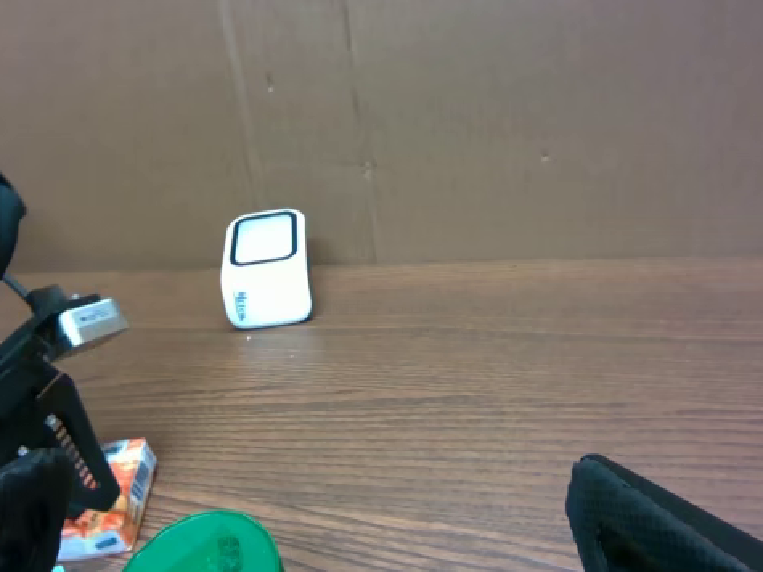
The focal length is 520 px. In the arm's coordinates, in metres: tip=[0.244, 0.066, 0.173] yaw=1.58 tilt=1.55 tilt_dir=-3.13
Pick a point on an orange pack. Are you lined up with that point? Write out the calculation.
Orange pack: pixel (98, 535)
Where the gripper would land if lowered vertically: below the image
Offset right in the image ~ -0.159 m
Offset up in the image ~ 0.138 m
Image right, in the arm's axes = (cos(yaw), sin(yaw)) = (cos(1.58), sin(1.58)) = (-0.009, 1.000)
Image up, in the arm's axes = (-sin(yaw), cos(yaw)) = (-1.000, -0.009)
Move = offset right * image right + offset up * image up = -0.159 * (-0.009, 1.000) + 0.138 * (-1.000, -0.009) = (-0.137, -0.160) m
Goal = tip + move = (0.244, 0.066) + (-0.137, -0.160) = (0.107, -0.094) m
Distance to move = sqrt((-0.137)**2 + (-0.160)**2) = 0.211 m
Lined up (within 0.02 m)? 0.211 >= 0.02, so no
